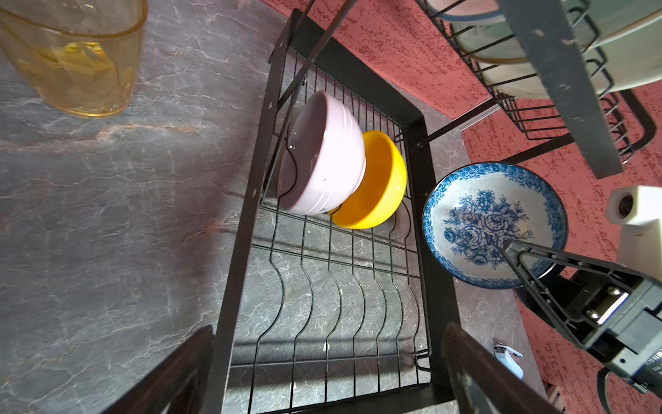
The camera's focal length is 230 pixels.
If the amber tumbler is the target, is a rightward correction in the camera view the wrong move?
Yes.
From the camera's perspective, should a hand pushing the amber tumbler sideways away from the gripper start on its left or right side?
Right.
